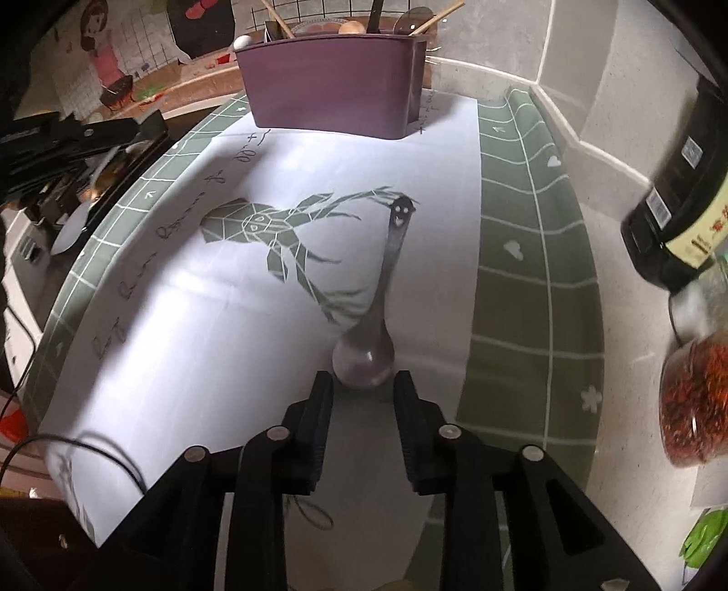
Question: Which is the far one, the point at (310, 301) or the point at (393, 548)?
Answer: The point at (310, 301).

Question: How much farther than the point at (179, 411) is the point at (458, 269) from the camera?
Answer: 0.036 m.

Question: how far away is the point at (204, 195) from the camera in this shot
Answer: 0.208 m.

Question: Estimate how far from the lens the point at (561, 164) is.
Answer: 0.165 m.

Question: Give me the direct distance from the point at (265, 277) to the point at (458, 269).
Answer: 0.115 m.

